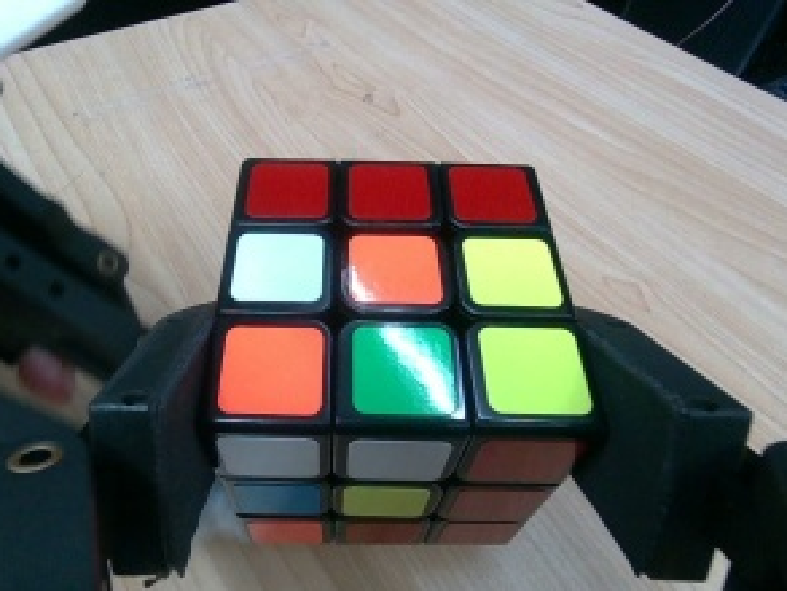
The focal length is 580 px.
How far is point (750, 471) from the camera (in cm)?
6.6
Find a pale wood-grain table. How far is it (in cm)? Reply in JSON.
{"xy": [699, 173], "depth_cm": 27.7}
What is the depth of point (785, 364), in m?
0.208
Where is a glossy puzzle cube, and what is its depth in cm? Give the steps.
Position in the image: (404, 353)
Endpoints: (216, 350), (584, 355)
Apparent span = sqrt((584 - 216)^2 + (355 - 350)^2) = 368 px
Real span: about 5.3 cm
Distance from the camera = focal length * real span / apparent span = 580 * 5.3 / 368 = 8.4 cm
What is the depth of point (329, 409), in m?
0.079
